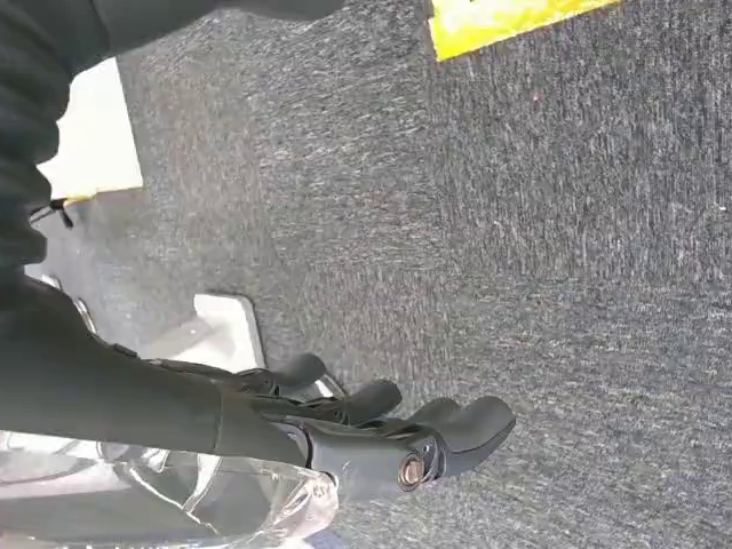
**closest to cam between the spot at <501, 379> and the spot at <726, 400>? Reply in plain English.**
Of the spot at <501, 379> and the spot at <726, 400>, nearest the camera position is the spot at <726, 400>.

**How much greater is the camera distance to the spot at <469, 157> than to the spot at <649, 285>? Reply in plain English.**
The range offset of the spot at <469, 157> beyond the spot at <649, 285> is 99mm.

**So how far away from us is the spot at <667, 344> in this picture? Reply in plain English.**
The range from the camera to the spot at <667, 344> is 529mm.

**Give an estimate of the distance between the spot at <469, 157> and the spot at <667, 344>. Reply in plain English.**
The spot at <469, 157> and the spot at <667, 344> sit about 315mm from each other.

